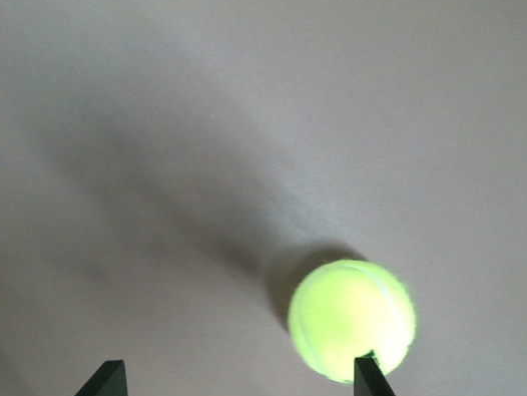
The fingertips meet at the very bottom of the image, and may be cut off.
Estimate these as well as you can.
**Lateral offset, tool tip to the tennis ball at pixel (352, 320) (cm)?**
Right 5.1 cm

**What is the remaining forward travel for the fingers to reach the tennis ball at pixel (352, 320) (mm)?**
19 mm

